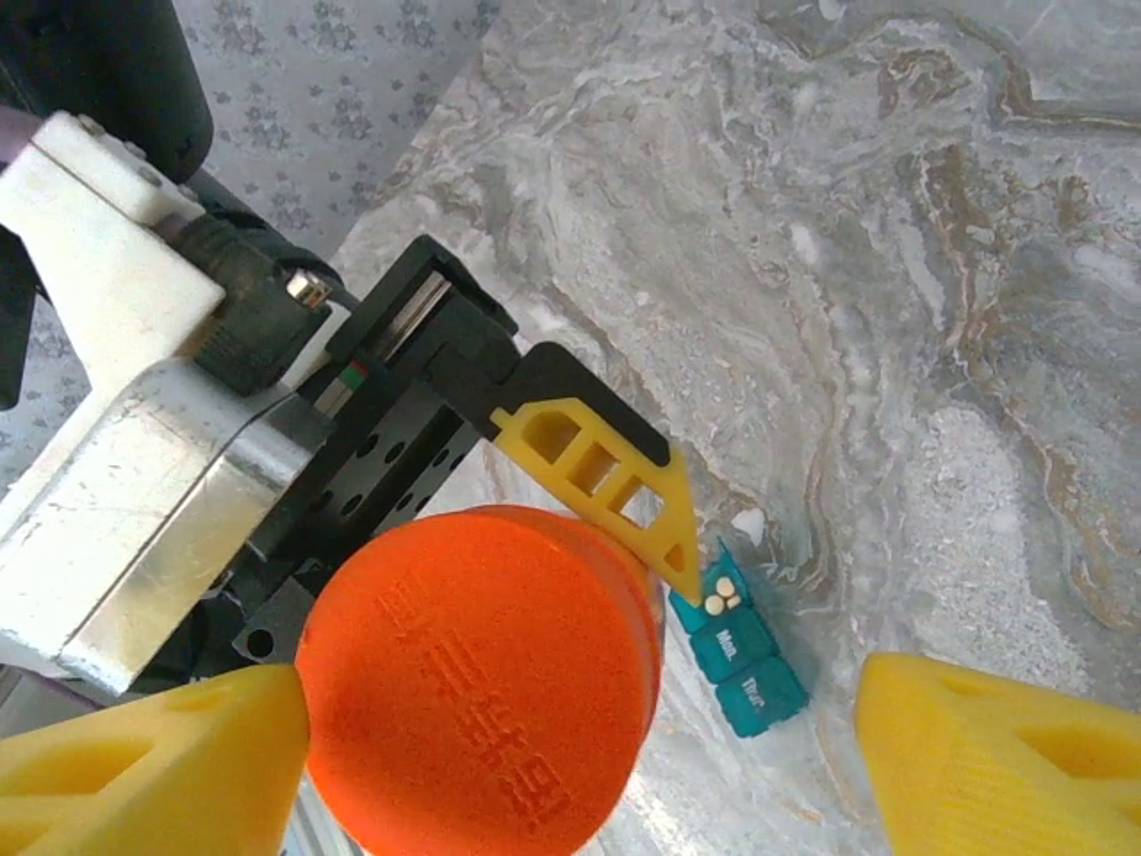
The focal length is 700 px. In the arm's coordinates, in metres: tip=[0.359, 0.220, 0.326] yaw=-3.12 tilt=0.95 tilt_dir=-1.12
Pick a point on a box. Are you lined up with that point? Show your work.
Box: pixel (740, 651)
Spot straight below the gripper: (580, 692)
Error right in the picture ≈ -0.070 m (as if seen from straight overhead; perspective puts the point's pixel right of the landing spot)
Error up in the picture ≈ 0.027 m
Picture right, in the arm's axes = (cos(yaw), sin(yaw)) = (cos(-3.12), sin(-3.12)) = (-1.000, -0.022)
Picture up, in the arm's axes = (-sin(yaw), cos(yaw)) = (0.022, -1.000)
Move = error right * picture right + error up * picture up = -0.070 * (-1.000, -0.022) + 0.027 * (0.022, -1.000) = (0.071, -0.025) m
New position = tip + move = (0.359, 0.220) + (0.071, -0.025) = (0.430, 0.195) m
Length of the move = sqrt(0.071^2 + (-0.025)^2) = 0.075 m
Lined up (within 0.02 m)? 0.075 >= 0.02, so no
